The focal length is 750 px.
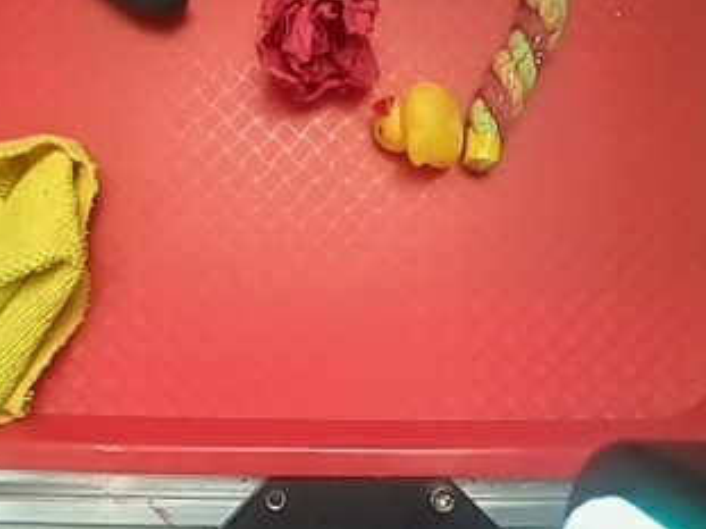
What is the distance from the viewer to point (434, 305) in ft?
0.97

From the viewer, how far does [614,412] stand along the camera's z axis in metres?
0.30

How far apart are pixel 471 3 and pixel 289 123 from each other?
0.09 m

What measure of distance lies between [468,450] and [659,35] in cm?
18.2

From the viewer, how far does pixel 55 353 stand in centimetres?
27.1

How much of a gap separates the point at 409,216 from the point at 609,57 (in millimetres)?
104

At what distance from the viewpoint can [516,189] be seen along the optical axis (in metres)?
0.30

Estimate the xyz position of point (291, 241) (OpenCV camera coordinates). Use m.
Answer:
(-0.023, -0.009, 0.292)

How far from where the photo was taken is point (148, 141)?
0.29 meters

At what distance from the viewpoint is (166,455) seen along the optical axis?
0.27 meters

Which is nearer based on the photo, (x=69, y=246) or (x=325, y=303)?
(x=69, y=246)

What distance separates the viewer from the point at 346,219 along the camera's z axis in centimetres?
29.4

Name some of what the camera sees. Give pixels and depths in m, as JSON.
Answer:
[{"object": "yellow duck", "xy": [423, 123], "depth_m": 0.275}]

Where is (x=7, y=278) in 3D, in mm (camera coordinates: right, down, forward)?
(-120, 5, 250)

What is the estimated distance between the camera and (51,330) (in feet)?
0.88

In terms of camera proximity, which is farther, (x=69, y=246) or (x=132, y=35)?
(x=132, y=35)

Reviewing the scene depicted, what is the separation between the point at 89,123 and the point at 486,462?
20.0cm
